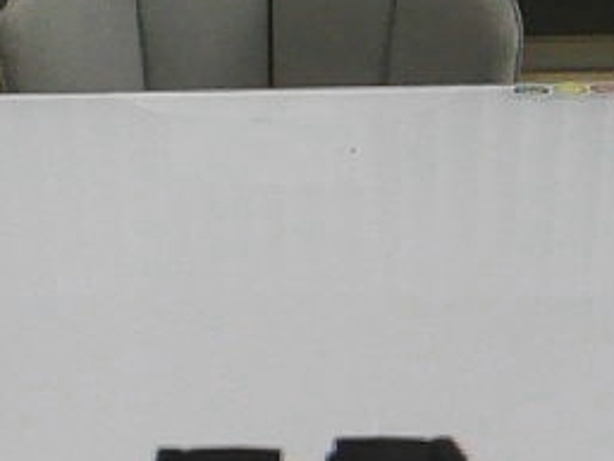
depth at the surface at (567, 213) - 66cm
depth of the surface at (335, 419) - 48cm
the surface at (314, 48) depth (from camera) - 114cm
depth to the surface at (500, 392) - 49cm
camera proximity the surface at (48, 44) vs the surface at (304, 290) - the surface at (304, 290)
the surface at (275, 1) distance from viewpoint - 115cm
